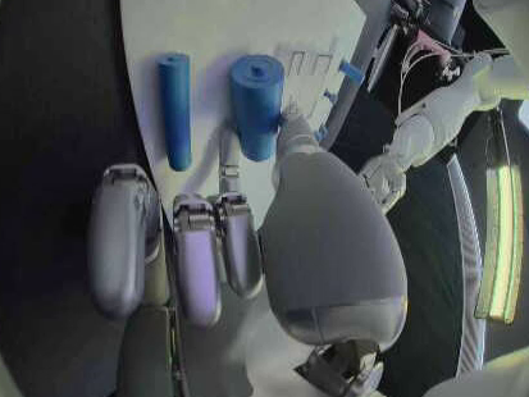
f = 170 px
the thinner blue rod actual length ... 0.050 meters
